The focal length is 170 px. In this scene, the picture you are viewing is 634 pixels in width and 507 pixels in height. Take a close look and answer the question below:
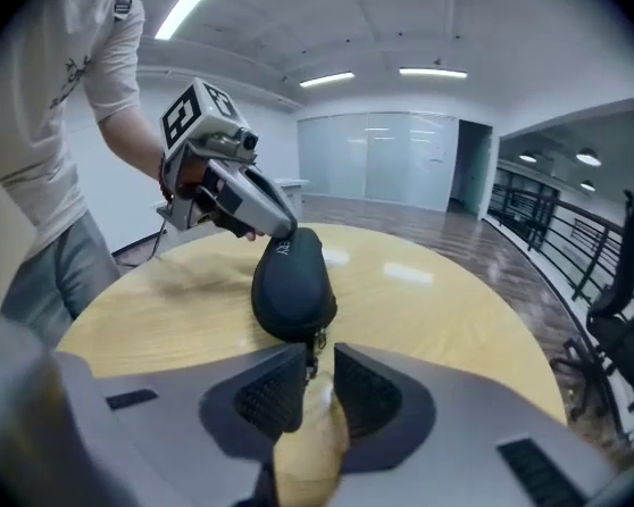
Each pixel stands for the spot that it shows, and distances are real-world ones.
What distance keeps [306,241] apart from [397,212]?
3741 millimetres

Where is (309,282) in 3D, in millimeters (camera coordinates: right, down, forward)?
(-6, 22, 131)

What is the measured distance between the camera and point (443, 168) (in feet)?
10.622

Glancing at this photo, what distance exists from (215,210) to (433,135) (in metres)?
4.802

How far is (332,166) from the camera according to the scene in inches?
181.17

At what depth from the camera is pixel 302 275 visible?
0.134 m

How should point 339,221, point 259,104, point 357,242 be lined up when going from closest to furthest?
point 357,242 → point 339,221 → point 259,104

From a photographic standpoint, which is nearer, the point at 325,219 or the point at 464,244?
the point at 464,244

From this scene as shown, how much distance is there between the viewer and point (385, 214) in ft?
10.578

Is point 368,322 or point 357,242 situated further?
point 357,242

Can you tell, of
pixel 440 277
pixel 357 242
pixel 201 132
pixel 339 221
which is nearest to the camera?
pixel 201 132

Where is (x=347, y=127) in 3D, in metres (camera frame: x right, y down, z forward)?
(0.796, -3.337, 3.958)

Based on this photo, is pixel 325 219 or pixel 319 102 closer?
pixel 325 219

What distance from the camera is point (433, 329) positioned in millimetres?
138

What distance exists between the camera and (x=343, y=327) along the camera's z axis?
5.86 inches

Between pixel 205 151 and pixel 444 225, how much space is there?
11.580 ft

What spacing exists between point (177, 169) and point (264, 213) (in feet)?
0.323

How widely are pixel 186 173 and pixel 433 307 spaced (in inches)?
11.41

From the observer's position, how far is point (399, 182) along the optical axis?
3897mm

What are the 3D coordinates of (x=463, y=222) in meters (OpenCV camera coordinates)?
(3.053, -0.671, 2.939)

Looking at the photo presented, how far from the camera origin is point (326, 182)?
16.038 ft

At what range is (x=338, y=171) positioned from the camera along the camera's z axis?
180.13 inches

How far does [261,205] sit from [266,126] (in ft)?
17.392
